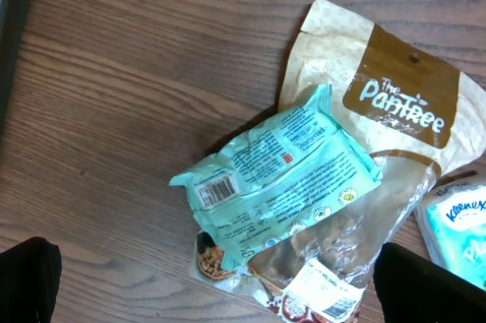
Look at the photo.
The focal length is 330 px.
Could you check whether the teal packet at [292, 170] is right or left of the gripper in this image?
right
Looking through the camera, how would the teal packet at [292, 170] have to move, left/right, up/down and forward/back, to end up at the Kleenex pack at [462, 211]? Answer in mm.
117 mm right; 29 mm down; 7 mm forward
